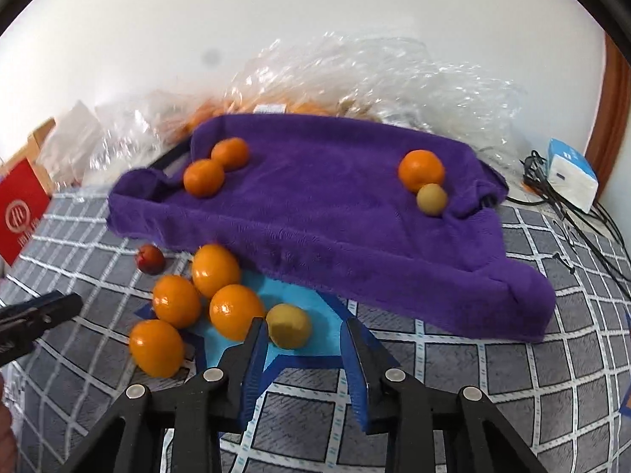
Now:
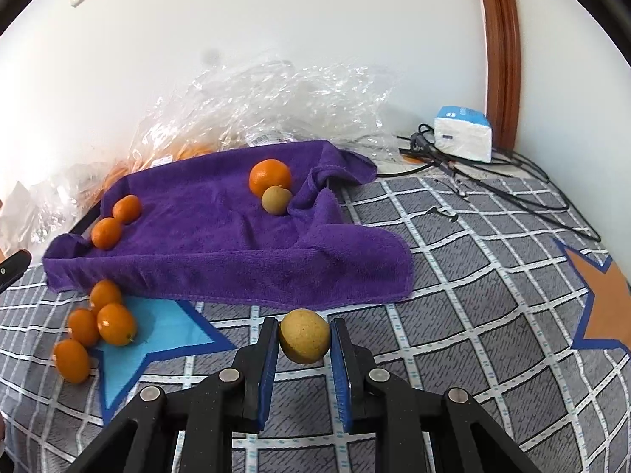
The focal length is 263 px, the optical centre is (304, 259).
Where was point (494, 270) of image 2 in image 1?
[595, 332]
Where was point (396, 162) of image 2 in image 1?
[518, 187]
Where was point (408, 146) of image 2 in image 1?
[524, 172]
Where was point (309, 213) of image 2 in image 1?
[465, 225]
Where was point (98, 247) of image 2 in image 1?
[190, 191]
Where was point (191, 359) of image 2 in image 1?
[344, 373]
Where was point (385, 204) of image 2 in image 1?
[519, 235]
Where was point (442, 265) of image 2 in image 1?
[562, 315]
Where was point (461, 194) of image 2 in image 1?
[571, 243]
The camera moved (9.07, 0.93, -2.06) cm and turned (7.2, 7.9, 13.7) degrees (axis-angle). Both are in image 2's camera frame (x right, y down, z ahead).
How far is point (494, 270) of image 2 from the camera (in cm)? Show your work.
In image 1: (595, 332)
Lens distortion: too large to triangulate
Estimated depth ≈ 14.5 cm
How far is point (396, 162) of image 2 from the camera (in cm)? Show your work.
In image 1: (518, 187)
Lens distortion: too large to triangulate
Estimated depth ≈ 30.7 cm
